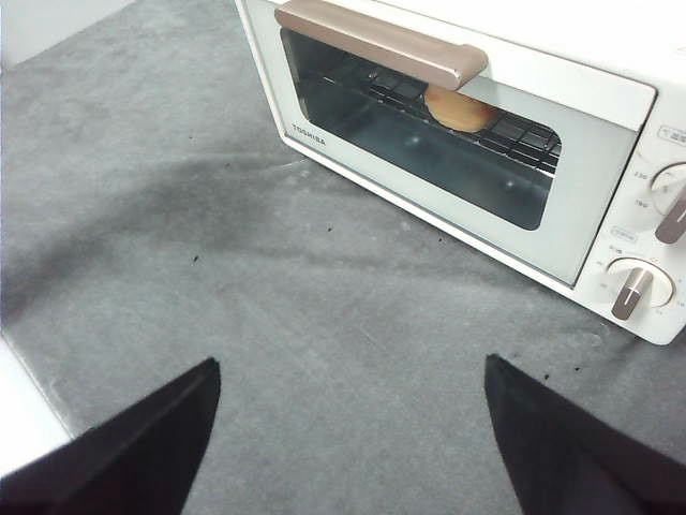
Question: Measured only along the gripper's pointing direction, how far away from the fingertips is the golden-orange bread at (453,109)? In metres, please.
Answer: 0.260 metres.

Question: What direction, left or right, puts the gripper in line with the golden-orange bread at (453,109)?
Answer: Right.

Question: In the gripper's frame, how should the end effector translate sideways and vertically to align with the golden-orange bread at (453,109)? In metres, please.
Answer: Right: 0.073 metres, up: 0.044 metres.

